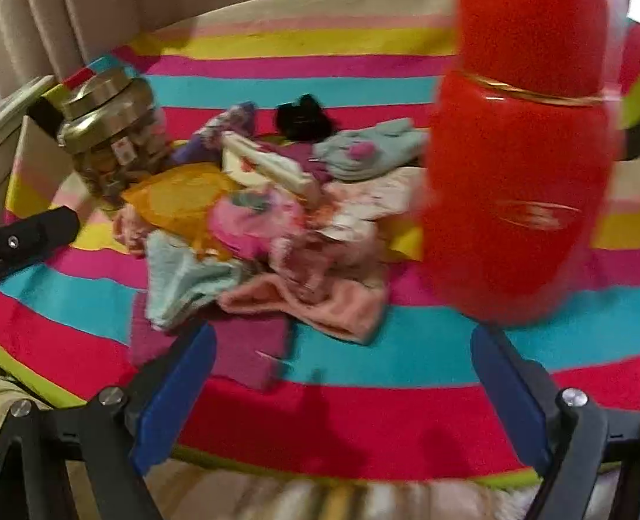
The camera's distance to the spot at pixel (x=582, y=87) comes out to 4.6 inches.
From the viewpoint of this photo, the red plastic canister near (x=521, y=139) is 5.5 inches away.
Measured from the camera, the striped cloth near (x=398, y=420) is 8.4 inches away.
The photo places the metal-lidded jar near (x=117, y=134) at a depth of 13.3 inches.
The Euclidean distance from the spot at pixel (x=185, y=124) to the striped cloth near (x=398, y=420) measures 20.0 inches.
